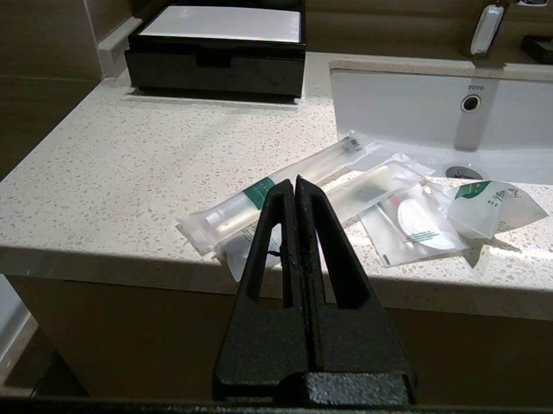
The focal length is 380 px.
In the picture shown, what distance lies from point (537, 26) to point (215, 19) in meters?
0.542

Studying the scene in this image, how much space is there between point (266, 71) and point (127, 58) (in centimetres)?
17.0

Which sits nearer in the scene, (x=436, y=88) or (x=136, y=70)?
(x=136, y=70)

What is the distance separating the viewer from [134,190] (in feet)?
1.122

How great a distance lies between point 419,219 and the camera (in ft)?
1.034

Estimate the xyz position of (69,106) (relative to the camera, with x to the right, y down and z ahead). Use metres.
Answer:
(-0.299, -0.145, 0.531)

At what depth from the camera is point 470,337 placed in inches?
12.63

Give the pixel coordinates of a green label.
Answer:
(257,192)

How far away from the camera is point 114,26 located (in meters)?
0.532

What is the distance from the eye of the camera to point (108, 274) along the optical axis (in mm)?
300

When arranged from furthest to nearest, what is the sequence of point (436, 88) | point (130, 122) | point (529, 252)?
point (436, 88), point (130, 122), point (529, 252)

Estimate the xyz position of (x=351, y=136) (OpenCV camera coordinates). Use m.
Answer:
(0.079, -0.075, 0.402)

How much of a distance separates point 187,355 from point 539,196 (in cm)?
37.7

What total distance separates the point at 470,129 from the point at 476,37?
14.3cm

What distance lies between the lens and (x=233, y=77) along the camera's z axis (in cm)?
46.1

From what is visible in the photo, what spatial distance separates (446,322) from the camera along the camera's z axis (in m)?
0.307

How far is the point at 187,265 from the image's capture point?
0.287m

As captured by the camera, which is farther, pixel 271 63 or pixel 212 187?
pixel 271 63
